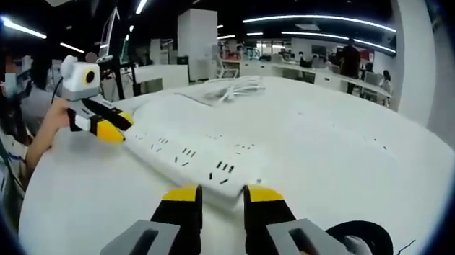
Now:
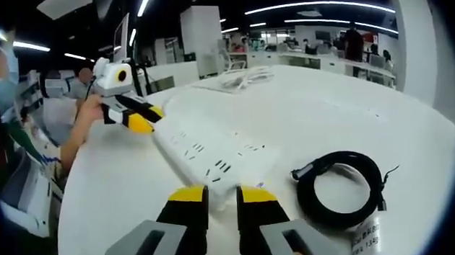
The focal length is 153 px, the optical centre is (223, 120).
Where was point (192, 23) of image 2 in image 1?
[189, 26]
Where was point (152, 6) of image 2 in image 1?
[151, 5]
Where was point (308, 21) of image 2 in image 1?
[305, 35]
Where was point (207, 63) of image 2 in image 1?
[199, 68]
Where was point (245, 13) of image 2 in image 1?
[243, 21]
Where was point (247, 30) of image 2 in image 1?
[243, 38]
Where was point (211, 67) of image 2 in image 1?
[203, 72]
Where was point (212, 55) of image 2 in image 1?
[206, 60]
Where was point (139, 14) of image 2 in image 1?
[137, 12]
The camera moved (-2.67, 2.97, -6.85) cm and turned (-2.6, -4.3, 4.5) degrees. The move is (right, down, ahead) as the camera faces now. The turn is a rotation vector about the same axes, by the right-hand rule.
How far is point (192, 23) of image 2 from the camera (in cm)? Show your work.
In image 1: (189, 26)
Lens distortion: too large to triangulate
Estimated depth ≈ 397.0 cm
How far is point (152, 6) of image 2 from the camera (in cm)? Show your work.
In image 1: (151, 5)
Lens distortion: too large to triangulate
Estimated depth ≈ 328.6 cm
